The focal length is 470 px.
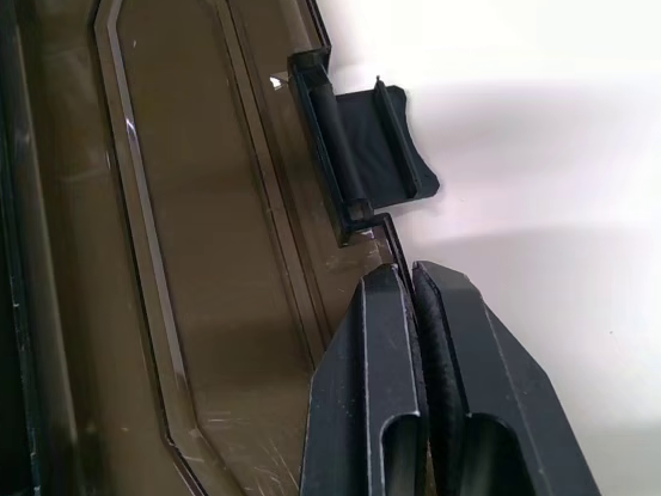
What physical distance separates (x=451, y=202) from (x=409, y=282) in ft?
0.10

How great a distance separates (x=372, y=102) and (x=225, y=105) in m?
0.04

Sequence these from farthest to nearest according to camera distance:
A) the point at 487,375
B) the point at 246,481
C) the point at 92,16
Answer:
1. the point at 92,16
2. the point at 246,481
3. the point at 487,375

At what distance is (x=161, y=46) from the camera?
12.3cm

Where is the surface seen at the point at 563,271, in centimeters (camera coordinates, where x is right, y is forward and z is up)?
(5.7, 11.3, -0.6)

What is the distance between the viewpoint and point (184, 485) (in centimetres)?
9.3

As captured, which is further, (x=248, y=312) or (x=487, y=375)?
(x=248, y=312)

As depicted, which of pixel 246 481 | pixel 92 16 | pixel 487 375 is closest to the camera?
pixel 487 375

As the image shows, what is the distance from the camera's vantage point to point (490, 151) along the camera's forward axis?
123 mm

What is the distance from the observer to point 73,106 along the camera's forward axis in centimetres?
11.6

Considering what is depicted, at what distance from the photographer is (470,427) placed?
59 millimetres

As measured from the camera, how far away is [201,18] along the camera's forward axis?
0.415ft

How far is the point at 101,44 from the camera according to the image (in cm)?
12.1

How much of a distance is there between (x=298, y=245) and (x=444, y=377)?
0.05 m

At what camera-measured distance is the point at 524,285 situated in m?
0.11

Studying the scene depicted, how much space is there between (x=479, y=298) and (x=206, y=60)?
9.2 centimetres

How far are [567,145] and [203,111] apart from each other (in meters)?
0.10

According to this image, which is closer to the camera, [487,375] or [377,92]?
[487,375]

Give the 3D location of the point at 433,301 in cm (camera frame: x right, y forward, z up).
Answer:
(1.7, 7.7, -0.9)

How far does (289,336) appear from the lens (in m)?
0.10

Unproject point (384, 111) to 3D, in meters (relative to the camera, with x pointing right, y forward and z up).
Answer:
(0.013, 0.111, 0.032)

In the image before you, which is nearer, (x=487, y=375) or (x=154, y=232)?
(x=487, y=375)
